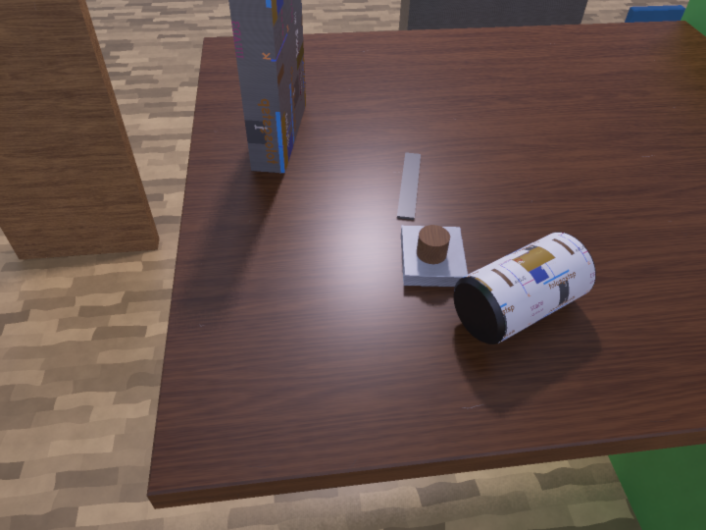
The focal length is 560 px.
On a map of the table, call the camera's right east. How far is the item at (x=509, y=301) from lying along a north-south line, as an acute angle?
Roughly 57 deg
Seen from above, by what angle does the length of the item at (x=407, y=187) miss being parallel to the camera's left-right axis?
Roughly 82 deg
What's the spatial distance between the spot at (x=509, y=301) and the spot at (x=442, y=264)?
Roughly 10.5 cm
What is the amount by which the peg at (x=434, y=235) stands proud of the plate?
Roughly 2.5 cm
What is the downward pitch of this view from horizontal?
Roughly 46 deg
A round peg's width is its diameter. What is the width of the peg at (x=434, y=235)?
Roughly 3.2 cm
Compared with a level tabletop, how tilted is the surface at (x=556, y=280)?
Roughly 43 deg
